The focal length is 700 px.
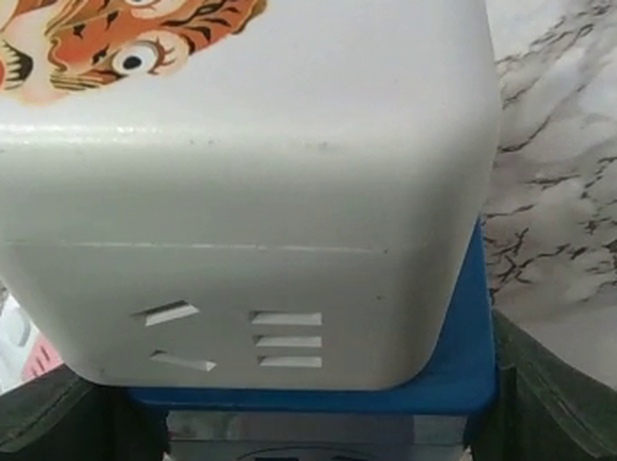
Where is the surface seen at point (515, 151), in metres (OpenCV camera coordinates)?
(0.067, -0.026, 0.221)

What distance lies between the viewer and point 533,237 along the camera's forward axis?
8.48 inches

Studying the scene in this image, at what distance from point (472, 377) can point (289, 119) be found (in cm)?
6.1

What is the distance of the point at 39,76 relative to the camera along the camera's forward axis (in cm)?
6.8

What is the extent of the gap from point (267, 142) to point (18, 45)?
0.028 metres

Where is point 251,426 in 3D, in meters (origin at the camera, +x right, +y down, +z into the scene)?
(-0.009, 0.033, 0.118)

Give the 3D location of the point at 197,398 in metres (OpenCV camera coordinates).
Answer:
(-0.017, 0.026, 0.110)

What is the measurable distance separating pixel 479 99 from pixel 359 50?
0.50 inches

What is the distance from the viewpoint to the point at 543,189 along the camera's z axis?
0.214 metres

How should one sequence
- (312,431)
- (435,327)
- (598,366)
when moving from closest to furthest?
(435,327)
(312,431)
(598,366)

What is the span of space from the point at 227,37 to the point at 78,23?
0.016 meters

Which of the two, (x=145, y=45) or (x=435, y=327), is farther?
(x=435, y=327)

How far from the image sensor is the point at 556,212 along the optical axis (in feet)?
0.692

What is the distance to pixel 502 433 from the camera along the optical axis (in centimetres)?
11.2

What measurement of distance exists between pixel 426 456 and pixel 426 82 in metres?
0.081

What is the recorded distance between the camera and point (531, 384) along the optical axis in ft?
0.322

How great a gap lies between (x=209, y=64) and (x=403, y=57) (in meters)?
0.019

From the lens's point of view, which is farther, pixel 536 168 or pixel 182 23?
pixel 536 168

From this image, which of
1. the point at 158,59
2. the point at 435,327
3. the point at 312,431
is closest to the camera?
the point at 158,59

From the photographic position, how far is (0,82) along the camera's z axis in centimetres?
6.8

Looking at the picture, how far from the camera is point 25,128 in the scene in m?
0.065

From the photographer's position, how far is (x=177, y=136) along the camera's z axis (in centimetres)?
6.5
